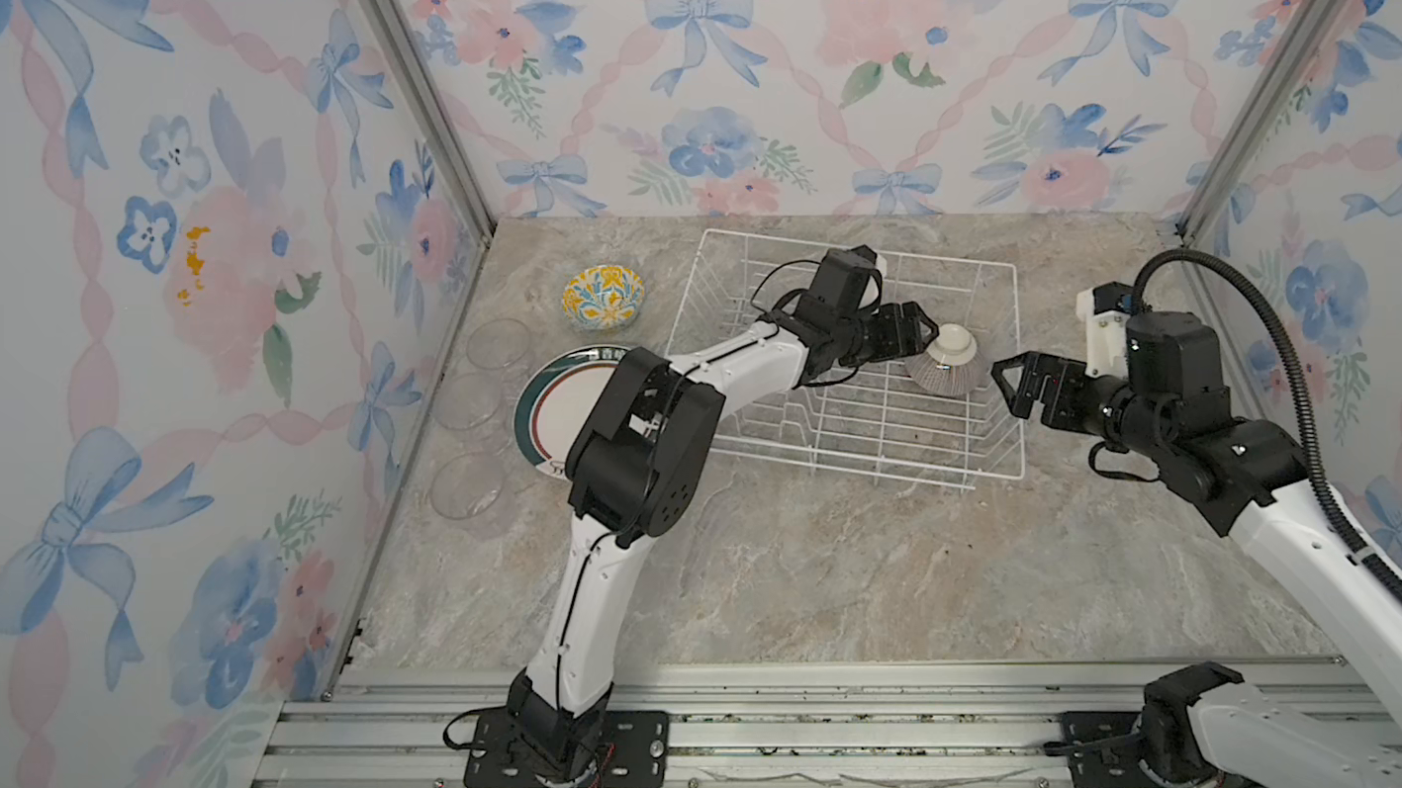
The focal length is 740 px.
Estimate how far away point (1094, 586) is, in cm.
86.6
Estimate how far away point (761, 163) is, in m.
1.171
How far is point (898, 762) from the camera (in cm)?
76.0
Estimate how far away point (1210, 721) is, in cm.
62.5
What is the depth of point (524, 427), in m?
0.944
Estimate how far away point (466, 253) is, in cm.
122.5
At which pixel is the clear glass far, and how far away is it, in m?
(497, 345), 1.063 m
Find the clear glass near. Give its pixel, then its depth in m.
(846, 460), 0.872 m
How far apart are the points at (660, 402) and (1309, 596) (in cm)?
48.5
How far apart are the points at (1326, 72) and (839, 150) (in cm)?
64.9
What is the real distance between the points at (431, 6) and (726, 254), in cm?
52.9
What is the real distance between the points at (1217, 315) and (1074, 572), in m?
0.528
